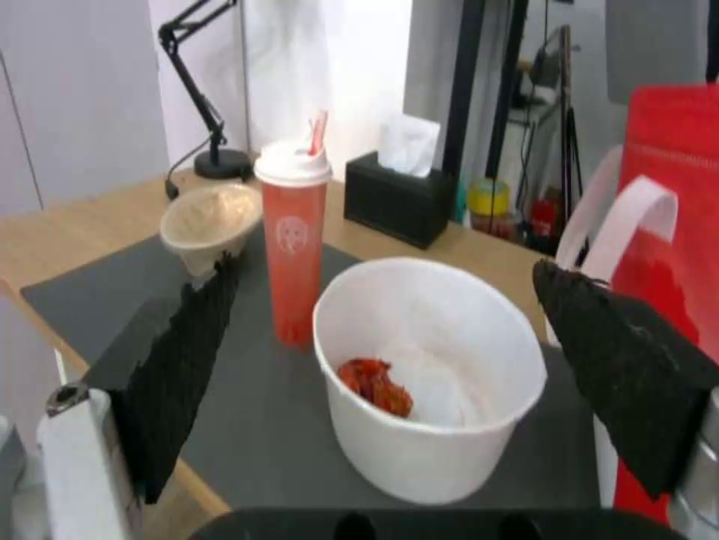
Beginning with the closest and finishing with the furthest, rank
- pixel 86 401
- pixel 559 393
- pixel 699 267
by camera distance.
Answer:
1. pixel 86 401
2. pixel 699 267
3. pixel 559 393

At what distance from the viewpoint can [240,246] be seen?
0.573 metres

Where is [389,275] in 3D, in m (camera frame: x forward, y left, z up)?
(0.467, -0.038, -0.006)

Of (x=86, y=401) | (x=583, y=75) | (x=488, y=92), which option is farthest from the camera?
(x=583, y=75)

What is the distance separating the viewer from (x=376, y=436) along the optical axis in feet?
1.005

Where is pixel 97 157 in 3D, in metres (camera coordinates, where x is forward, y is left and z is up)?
(1.156, 0.841, 0.268)

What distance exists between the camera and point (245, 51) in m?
1.079

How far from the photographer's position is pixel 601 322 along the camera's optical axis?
0.094m

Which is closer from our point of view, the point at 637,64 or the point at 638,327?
the point at 638,327

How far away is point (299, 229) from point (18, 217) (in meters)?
0.633

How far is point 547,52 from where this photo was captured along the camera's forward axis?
2257mm

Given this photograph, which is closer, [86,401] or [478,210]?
[86,401]

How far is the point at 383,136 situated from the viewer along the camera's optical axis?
0.789 meters

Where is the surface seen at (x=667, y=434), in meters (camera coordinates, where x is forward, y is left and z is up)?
(0.077, -0.066, -0.027)

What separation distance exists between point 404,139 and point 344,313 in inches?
16.97

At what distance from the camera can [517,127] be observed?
1.735m

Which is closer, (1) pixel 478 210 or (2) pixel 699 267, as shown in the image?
(2) pixel 699 267

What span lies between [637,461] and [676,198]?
6.53 inches

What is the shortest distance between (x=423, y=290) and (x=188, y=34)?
821 mm

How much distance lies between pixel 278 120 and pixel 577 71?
2.300 metres

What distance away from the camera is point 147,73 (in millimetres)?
1224

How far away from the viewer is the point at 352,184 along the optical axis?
30.10 inches

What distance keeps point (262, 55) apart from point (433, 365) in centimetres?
88.9
